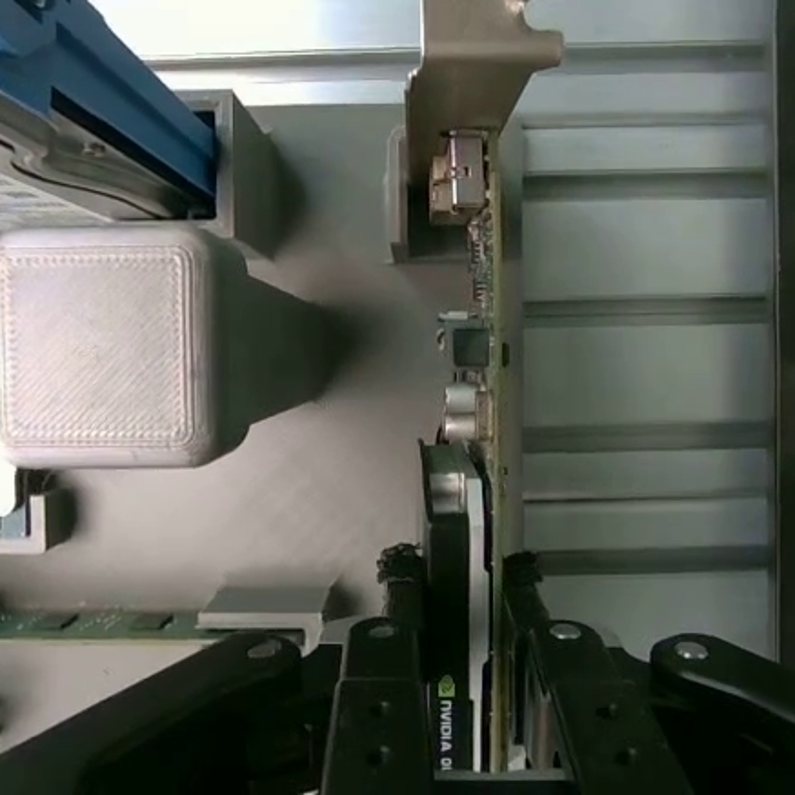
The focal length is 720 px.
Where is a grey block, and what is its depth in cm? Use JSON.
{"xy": [102, 344], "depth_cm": 8.1}
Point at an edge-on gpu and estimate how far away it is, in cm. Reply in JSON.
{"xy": [473, 361], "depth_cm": 15.2}
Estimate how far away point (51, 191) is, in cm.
14.9
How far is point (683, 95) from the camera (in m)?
0.222
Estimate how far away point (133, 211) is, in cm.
17.3
